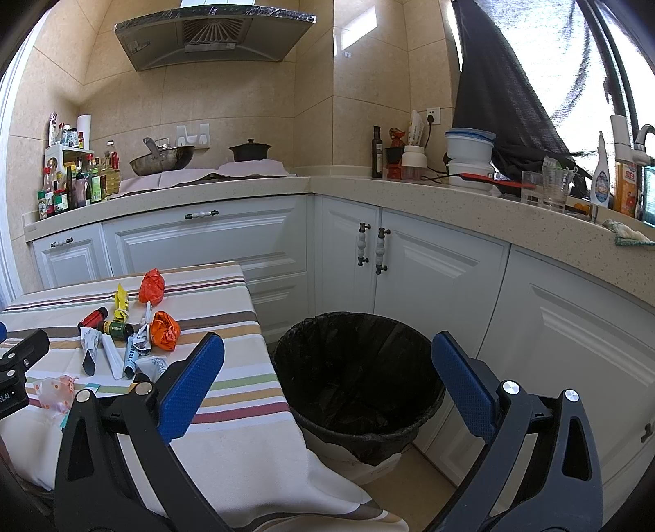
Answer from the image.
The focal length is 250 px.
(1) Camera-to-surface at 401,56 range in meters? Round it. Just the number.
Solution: 0.93
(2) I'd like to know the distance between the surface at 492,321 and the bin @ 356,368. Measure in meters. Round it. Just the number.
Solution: 0.28
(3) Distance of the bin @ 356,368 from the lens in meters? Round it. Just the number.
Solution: 0.48
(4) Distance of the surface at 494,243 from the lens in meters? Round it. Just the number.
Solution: 0.35
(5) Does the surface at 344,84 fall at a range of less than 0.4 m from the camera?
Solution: No
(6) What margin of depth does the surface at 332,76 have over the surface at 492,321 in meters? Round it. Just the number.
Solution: 0.49
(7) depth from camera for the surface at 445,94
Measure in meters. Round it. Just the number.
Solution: 0.86
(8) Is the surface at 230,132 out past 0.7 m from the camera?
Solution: Yes
